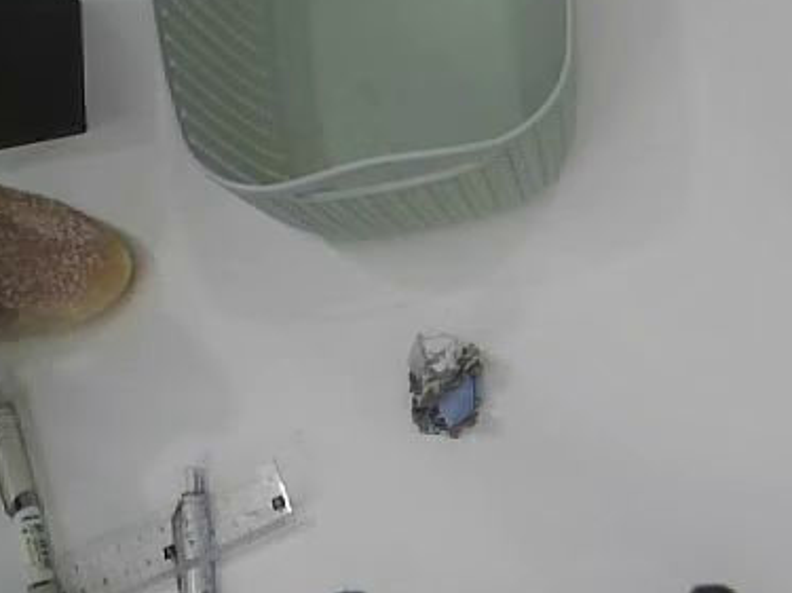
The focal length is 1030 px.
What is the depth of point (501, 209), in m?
0.447
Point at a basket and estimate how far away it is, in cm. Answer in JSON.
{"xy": [372, 85], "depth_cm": 47.5}
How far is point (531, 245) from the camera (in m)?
0.449
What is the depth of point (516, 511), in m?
0.427
